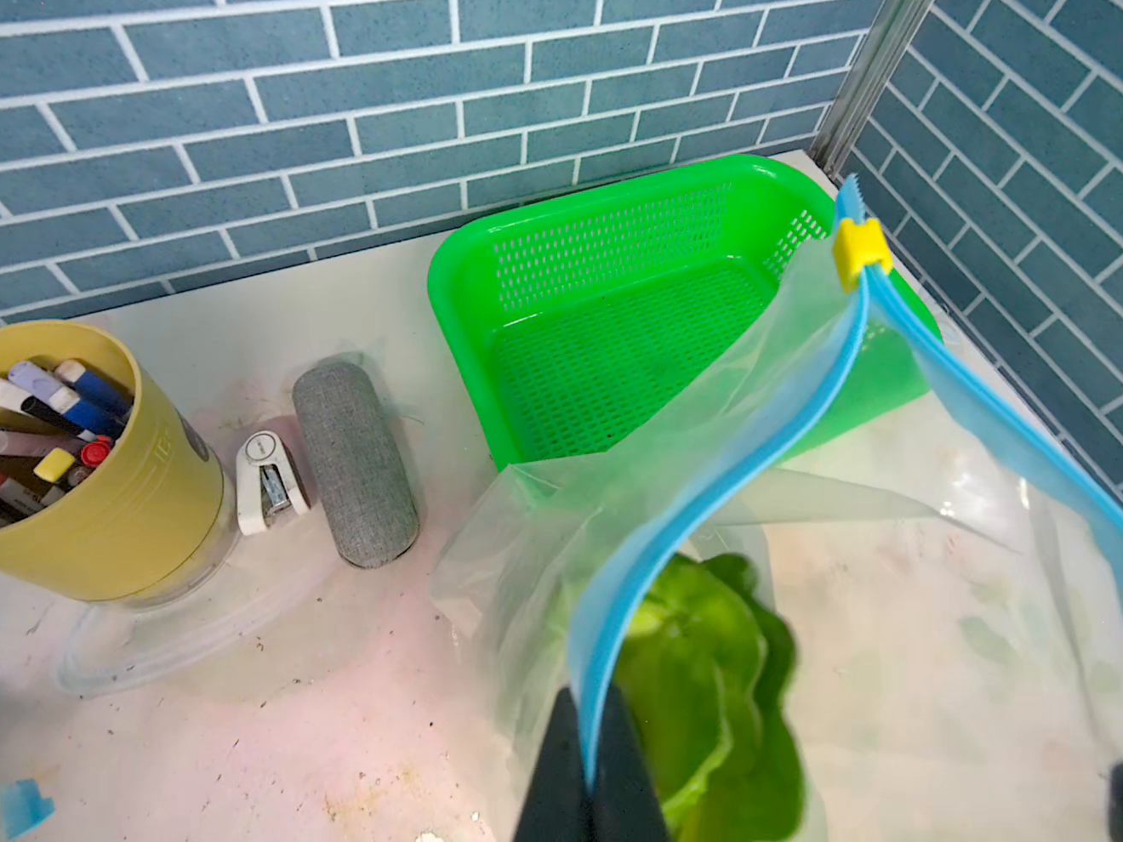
Suppose a robot must pull the grey case at 354,457, not push it, so it lines up with the image centre. Which side of the grey case at 354,457 should the gripper hold, right or left?
=> right
If the goal is to get the grey case at 354,457 farther from the photo's vertical midline, should I tap its left or right side?
=> right
